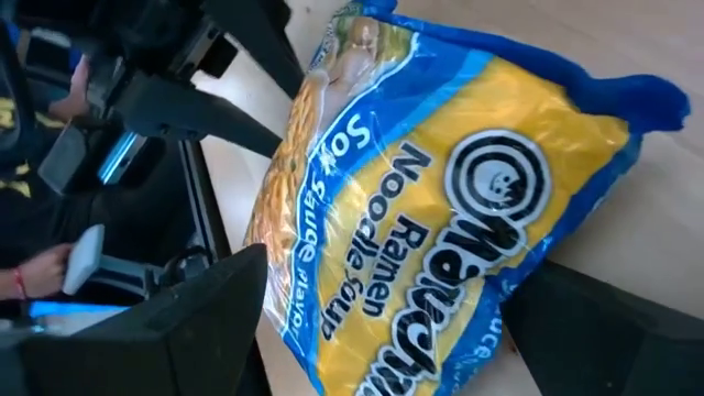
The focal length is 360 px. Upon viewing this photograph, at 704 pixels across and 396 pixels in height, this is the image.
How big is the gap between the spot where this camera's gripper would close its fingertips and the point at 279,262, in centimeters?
3.5

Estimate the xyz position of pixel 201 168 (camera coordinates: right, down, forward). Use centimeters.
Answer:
(-11.9, -2.4, 28.2)

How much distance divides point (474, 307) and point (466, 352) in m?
0.01

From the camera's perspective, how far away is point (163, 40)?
15.4 cm

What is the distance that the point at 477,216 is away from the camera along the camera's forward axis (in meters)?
0.08

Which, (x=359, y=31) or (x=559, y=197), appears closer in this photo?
(x=559, y=197)

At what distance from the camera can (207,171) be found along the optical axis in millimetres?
277

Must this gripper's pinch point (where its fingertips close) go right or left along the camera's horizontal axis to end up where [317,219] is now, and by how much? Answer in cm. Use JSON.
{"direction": "left", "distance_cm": 2.1}

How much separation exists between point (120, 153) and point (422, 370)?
0.17 metres

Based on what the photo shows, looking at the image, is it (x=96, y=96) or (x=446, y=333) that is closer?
(x=446, y=333)

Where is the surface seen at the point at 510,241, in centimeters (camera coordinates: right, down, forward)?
(3.4, 0.9, 7.7)

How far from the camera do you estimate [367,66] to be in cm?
9.4

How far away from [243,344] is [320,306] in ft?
0.08

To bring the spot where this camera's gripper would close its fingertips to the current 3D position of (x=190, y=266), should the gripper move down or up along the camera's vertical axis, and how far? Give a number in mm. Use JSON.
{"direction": "down", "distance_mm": 28}

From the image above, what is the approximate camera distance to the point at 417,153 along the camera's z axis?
82mm

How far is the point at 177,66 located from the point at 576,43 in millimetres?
157

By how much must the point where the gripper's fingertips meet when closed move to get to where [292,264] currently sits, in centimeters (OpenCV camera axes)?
(-2.9, 0.2, 0.1)

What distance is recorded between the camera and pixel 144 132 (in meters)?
0.16

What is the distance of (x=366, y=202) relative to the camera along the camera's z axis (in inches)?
3.52

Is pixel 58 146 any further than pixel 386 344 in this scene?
Yes

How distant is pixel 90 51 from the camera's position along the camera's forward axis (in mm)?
146

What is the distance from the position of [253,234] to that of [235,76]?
6.58 inches

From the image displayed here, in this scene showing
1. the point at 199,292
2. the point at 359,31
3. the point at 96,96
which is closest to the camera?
the point at 199,292

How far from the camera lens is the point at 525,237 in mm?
76

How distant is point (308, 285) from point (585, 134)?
0.08 meters

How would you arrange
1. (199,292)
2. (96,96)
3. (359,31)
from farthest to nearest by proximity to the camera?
(96,96) > (359,31) > (199,292)

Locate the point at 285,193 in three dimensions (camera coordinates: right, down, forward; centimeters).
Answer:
(-2.2, -0.2, 11.5)
